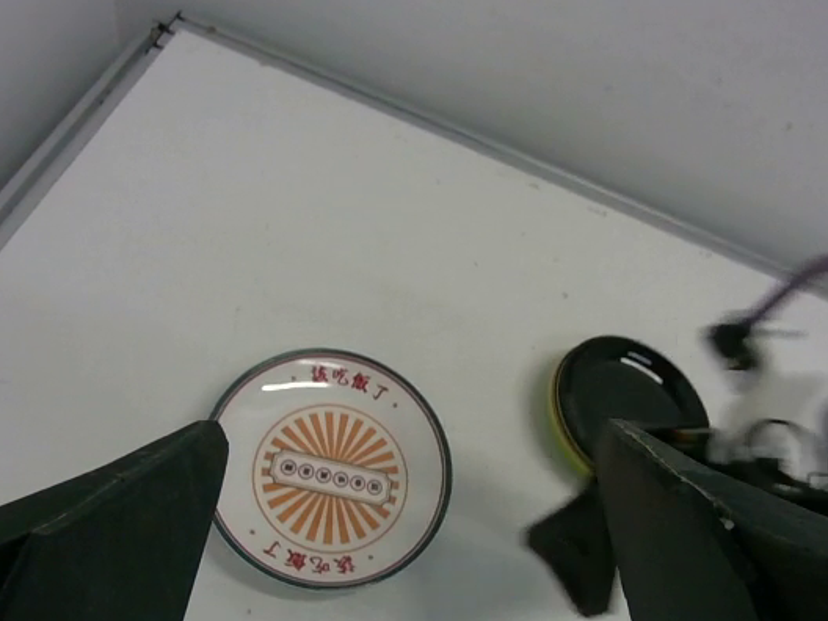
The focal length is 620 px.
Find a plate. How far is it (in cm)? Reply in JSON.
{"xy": [337, 479], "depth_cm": 44.9}
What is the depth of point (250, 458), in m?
0.43
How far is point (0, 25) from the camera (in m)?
0.51
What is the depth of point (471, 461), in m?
0.49
